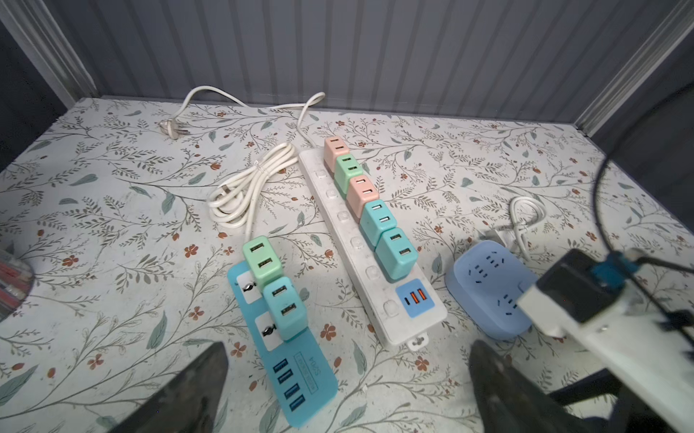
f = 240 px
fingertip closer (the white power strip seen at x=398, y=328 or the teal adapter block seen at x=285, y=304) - The teal adapter block.
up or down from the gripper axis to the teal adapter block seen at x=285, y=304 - Down.
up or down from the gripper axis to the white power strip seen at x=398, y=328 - Down.
